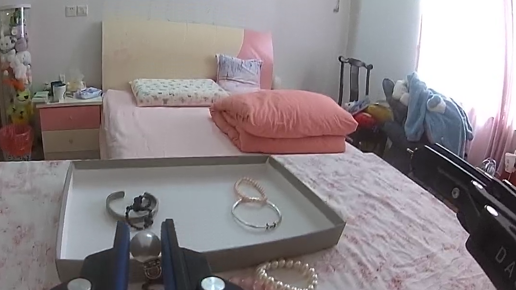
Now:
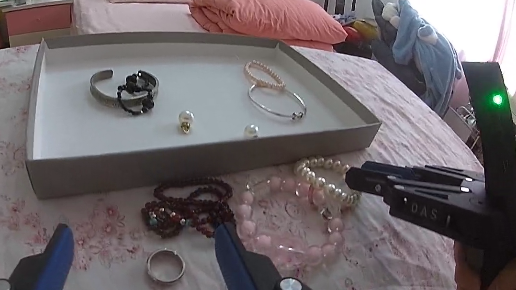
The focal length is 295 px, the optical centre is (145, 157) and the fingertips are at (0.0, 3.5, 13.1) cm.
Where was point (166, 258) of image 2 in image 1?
out of view
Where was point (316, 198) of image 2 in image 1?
out of view
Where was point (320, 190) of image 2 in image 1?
[271, 286]
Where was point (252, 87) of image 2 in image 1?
[236, 203]
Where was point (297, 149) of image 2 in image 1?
[264, 253]
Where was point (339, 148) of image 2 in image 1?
[305, 249]
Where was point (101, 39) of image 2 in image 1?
[118, 164]
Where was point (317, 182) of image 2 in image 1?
[267, 280]
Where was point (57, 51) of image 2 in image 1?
[82, 172]
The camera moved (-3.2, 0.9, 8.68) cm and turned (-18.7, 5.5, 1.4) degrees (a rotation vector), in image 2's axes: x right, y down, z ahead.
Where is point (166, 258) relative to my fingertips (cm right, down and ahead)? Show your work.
Same point in image 1: out of view, so can't triangulate
Depth ≈ 15.8 cm
Right of the camera ≈ 1.2 cm
Down from the camera ≈ 5.6 cm
Offset = (right, down, depth) - fingertips = (1.2, 5.6, 15.8) - (0.0, 3.5, 13.1) = (1.2, 2.1, 2.7) cm
Would the fingertips close on that exact spot? no
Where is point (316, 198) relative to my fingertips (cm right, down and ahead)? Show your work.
Same point in image 1: out of view, so can't triangulate
Depth ≈ 18.5 cm
Right of the camera ≈ 12.3 cm
Down from the camera ≈ 2.9 cm
Offset = (right, down, depth) - fingertips = (12.3, 2.9, 18.5) - (0.0, 3.5, 13.1) = (12.3, -0.6, 5.4) cm
Would the fingertips close on that exact spot? no
